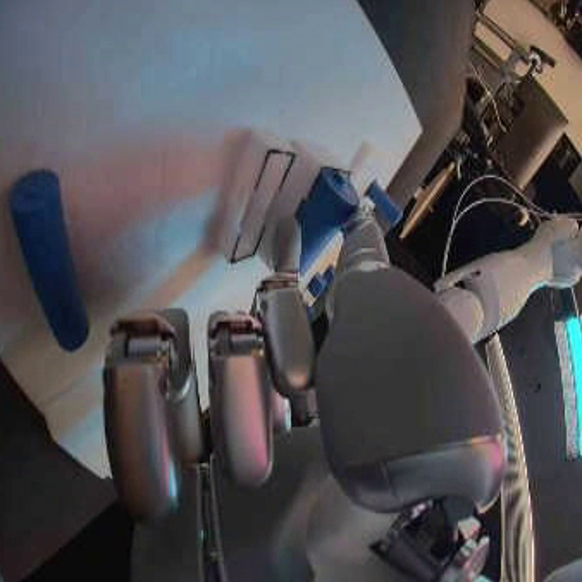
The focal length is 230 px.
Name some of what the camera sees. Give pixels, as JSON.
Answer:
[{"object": "cylinder", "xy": [50, 257]}]

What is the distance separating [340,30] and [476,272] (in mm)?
386

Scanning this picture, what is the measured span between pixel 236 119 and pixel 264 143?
1.4cm

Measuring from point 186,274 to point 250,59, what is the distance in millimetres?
86

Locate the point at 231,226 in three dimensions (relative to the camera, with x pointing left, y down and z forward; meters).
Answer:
(0.029, -0.025, 0.111)

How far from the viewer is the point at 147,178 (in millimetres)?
69

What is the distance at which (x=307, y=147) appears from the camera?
4.73 inches

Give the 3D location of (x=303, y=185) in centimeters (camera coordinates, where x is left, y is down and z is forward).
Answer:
(-0.6, -4.5, 11.9)

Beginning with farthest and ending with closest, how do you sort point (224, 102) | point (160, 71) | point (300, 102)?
1. point (300, 102)
2. point (224, 102)
3. point (160, 71)

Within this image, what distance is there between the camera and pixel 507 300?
0.930 ft

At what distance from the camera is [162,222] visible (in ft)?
0.282

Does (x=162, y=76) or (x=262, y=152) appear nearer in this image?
(x=162, y=76)

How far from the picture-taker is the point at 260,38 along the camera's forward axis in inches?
2.44

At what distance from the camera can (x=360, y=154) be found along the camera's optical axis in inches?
6.67

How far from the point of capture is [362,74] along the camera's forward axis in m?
0.105

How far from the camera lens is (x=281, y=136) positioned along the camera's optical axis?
0.102 metres

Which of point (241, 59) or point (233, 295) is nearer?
point (241, 59)

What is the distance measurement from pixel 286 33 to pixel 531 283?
1.704 feet
